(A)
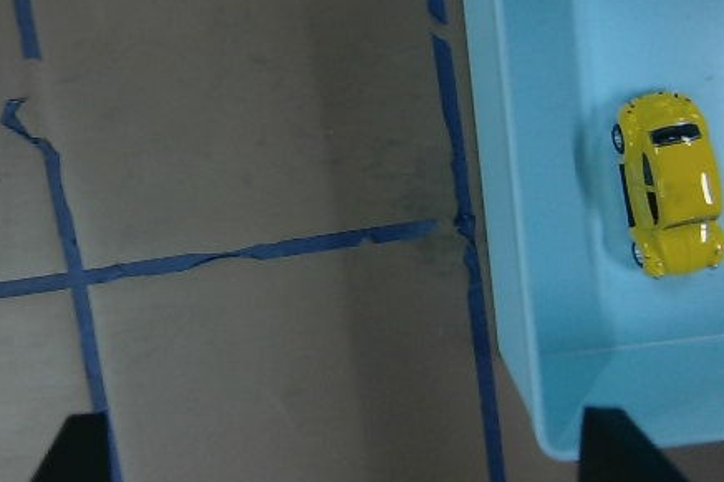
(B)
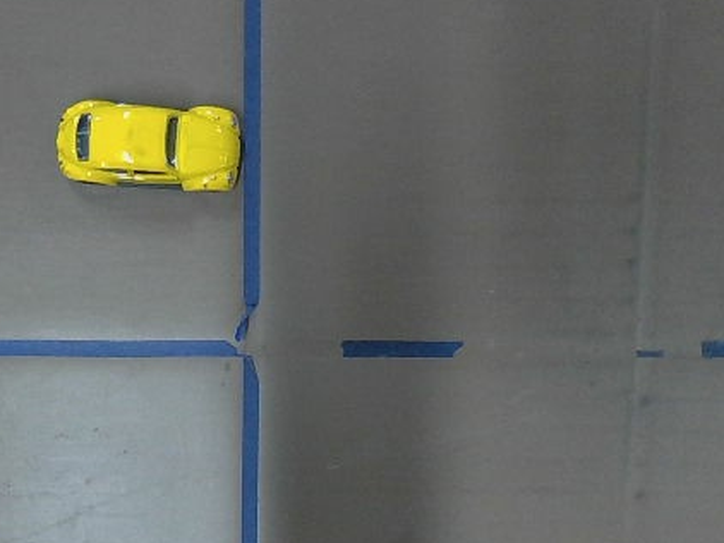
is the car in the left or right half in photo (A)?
Right.

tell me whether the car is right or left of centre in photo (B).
Left.

